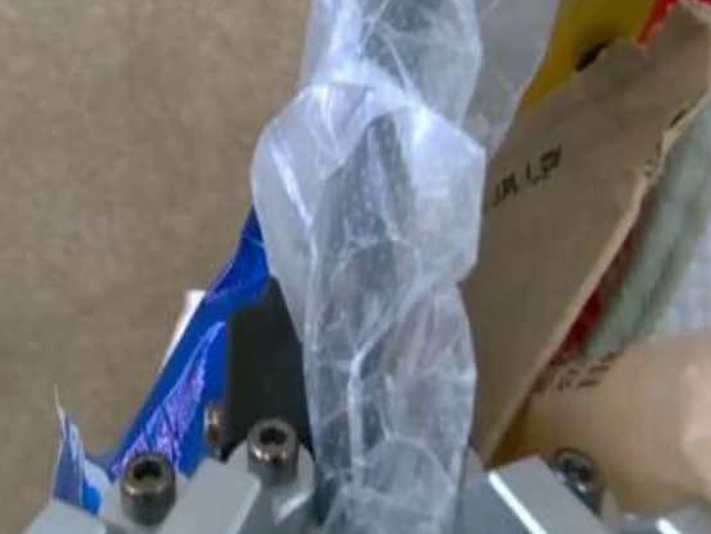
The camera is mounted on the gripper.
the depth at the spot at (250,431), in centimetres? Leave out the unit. 10.1
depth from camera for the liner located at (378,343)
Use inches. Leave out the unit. 4.1
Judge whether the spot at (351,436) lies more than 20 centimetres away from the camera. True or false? false
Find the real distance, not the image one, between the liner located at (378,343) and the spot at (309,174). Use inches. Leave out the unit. 1.0
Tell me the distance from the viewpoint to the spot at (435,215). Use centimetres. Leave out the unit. 10.5
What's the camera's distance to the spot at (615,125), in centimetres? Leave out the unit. 15.2
